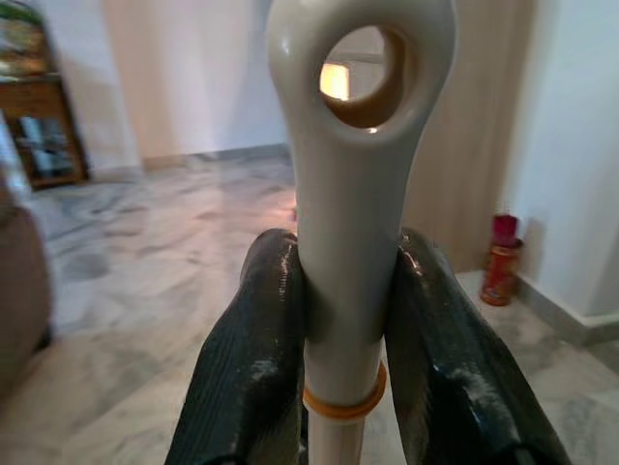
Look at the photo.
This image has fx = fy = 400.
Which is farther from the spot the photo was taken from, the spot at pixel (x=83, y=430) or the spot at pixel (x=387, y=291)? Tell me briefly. It would be the spot at pixel (x=83, y=430).
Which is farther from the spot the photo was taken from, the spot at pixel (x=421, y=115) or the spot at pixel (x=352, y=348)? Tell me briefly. It would be the spot at pixel (x=352, y=348).
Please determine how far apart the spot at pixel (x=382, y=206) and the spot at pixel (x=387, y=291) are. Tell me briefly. They're about 22mm apart.
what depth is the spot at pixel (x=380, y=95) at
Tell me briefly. That's 72mm.
